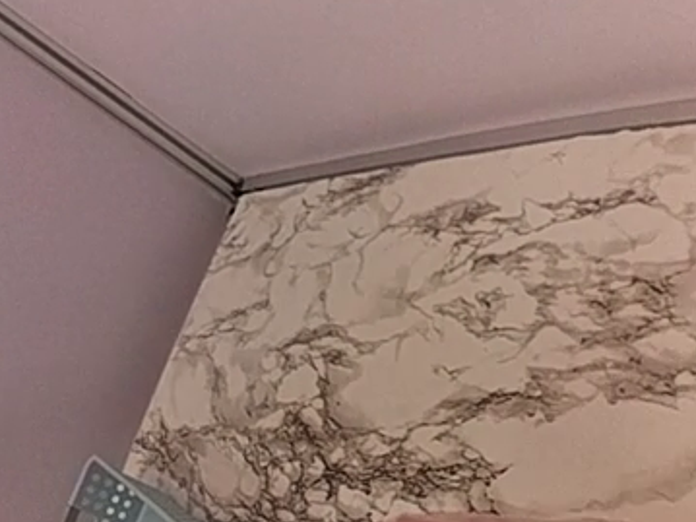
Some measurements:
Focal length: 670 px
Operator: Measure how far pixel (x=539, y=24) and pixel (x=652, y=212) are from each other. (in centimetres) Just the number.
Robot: 17.1
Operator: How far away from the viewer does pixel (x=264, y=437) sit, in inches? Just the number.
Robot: 24.2
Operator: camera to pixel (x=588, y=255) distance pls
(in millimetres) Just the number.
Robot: 471
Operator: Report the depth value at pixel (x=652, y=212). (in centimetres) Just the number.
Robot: 44.8
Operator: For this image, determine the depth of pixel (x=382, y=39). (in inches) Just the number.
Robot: 22.8
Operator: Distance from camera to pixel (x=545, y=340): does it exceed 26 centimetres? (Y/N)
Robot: Y
